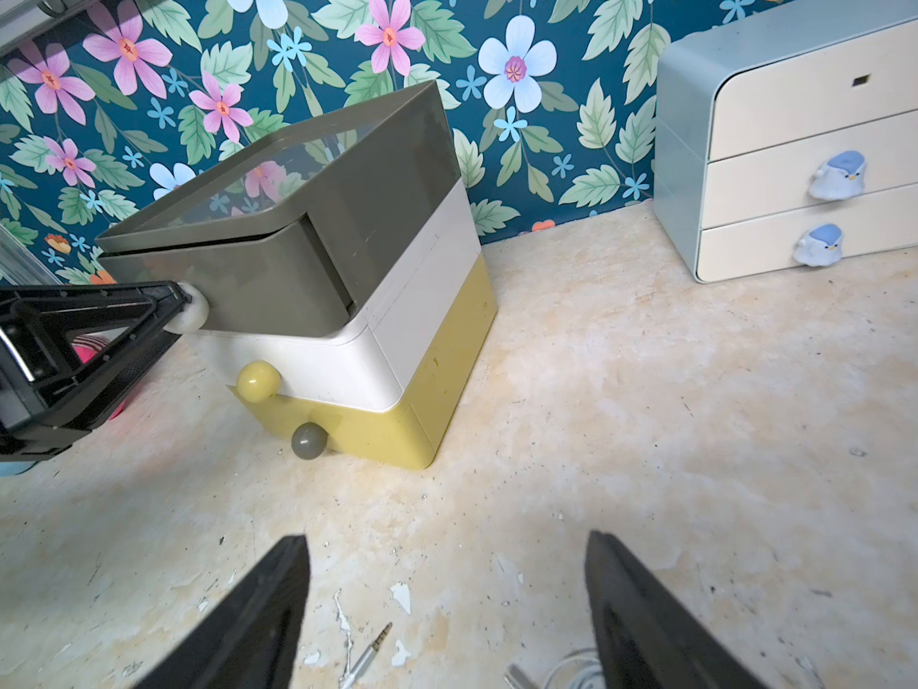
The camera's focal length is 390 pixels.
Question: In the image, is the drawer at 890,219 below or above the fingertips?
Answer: above

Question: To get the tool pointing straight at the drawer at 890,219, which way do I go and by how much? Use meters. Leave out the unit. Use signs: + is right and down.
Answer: [0.359, -0.029]

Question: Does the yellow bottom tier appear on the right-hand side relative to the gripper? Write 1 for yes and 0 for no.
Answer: 0

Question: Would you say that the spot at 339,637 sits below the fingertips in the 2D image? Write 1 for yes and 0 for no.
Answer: 1

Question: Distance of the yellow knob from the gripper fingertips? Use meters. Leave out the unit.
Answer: 0.221

